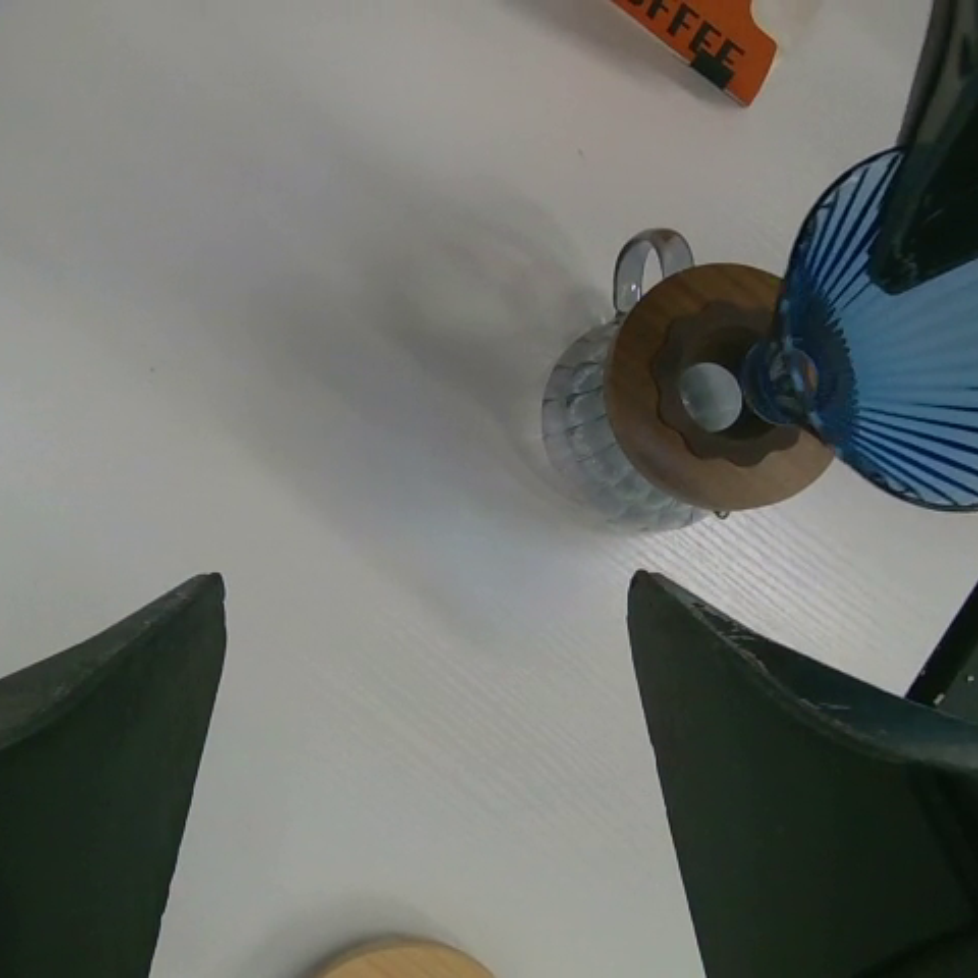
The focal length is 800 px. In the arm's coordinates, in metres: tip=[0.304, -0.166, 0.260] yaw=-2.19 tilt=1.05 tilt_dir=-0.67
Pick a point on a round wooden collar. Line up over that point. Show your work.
Round wooden collar: at (705, 479)
Spot straight below the gripper: (393, 613)
Gap right in the image ≈ 0.119 m
Gap up in the image ≈ 0.048 m
Image right, in the arm's axes = (cos(yaw), sin(yaw)) = (cos(-2.19), sin(-2.19)) = (-0.580, -0.814)
Image up, in the arm's axes = (-sin(yaw), cos(yaw)) = (0.814, -0.580)
Move = gap right · image right + gap up · image up = 0.119 · (-0.580, -0.814) + 0.048 · (0.814, -0.580) = (-0.030, -0.125) m
Target = tip + move = (0.304, -0.166) + (-0.030, -0.125) = (0.274, -0.291) m
Distance to move = √((-0.030)² + (-0.125)²) = 0.129 m
Lined up before moving (within 0.02 m)? 0.129 ≥ 0.02, so no
